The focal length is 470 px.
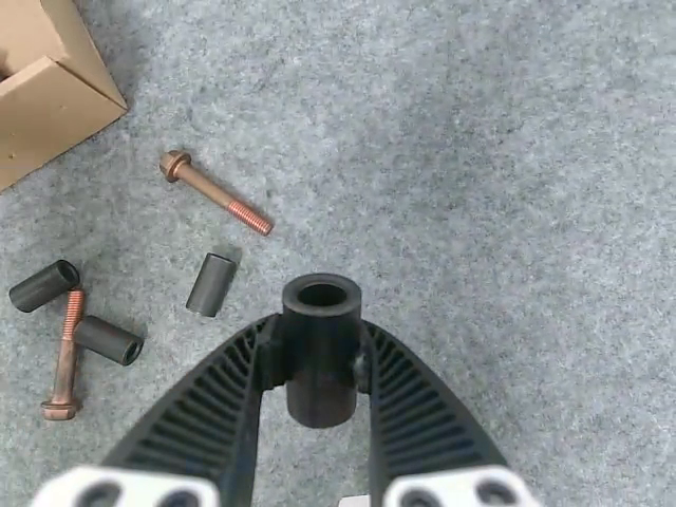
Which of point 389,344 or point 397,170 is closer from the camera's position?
point 389,344

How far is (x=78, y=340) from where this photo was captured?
27.6cm

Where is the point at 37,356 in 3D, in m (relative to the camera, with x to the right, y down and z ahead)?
(-0.189, 0.062, 0.291)

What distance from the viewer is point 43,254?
0.297 metres

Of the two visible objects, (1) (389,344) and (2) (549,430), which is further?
(2) (549,430)

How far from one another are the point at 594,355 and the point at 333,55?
231mm

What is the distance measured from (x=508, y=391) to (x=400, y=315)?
72mm

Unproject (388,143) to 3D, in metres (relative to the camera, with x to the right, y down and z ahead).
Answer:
(0.024, -0.066, 0.284)

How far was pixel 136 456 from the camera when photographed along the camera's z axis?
8.1 cm

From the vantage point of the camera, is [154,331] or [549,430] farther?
[154,331]

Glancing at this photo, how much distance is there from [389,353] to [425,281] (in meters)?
0.161

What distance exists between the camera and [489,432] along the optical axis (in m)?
0.266

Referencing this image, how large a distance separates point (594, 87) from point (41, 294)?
1.127 ft

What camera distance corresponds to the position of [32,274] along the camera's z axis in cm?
29.6

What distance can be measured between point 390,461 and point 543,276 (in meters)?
0.214

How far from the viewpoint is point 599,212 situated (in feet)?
0.889

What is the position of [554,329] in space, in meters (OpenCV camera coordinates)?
(0.115, 0.042, 0.267)

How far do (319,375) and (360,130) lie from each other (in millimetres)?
195

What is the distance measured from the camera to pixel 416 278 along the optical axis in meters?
0.276

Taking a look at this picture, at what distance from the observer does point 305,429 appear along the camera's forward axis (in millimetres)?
273

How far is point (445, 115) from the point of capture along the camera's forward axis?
0.283m
